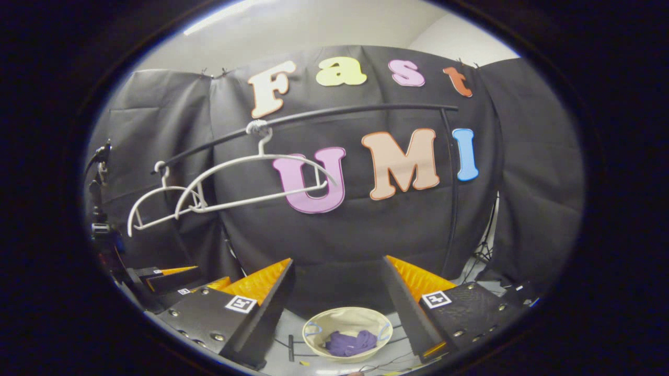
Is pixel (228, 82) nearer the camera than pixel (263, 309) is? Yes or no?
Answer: No.
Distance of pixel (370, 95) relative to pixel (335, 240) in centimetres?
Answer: About 76 cm.
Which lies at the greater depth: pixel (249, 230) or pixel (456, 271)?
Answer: Pixel (456, 271).
